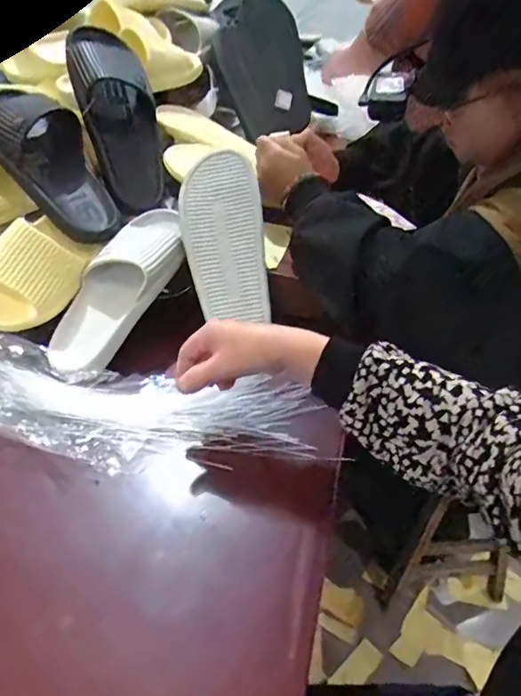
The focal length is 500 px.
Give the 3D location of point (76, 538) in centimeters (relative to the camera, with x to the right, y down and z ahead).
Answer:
(-18.7, 19.4, 50.6)

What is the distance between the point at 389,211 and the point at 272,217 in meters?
0.224

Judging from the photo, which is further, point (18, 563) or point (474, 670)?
point (474, 670)

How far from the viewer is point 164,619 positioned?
1.633ft

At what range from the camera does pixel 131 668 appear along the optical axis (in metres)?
0.489

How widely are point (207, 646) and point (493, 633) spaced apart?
37.72 inches

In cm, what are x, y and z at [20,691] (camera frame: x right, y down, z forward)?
(-22.4, 32.1, 46.4)

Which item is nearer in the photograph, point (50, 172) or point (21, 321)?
point (21, 321)

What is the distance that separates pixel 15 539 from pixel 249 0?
1.006 meters

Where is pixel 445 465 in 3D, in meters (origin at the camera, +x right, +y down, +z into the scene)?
(0.157, 0.099, 0.421)

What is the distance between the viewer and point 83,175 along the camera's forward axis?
693 mm

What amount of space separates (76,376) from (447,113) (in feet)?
1.987

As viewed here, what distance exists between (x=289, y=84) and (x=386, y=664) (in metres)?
1.254

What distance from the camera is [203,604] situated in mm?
496

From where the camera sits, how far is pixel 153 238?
65.9 centimetres

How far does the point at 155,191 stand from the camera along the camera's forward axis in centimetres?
76.4

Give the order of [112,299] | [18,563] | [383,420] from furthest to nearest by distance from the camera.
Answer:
1. [112,299]
2. [18,563]
3. [383,420]

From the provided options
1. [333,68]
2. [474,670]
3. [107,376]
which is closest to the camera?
[107,376]

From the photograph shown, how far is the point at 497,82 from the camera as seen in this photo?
0.547m

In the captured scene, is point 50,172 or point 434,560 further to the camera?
point 434,560

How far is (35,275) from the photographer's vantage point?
609 mm

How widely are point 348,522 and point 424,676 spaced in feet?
1.155

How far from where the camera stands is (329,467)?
0.540 m
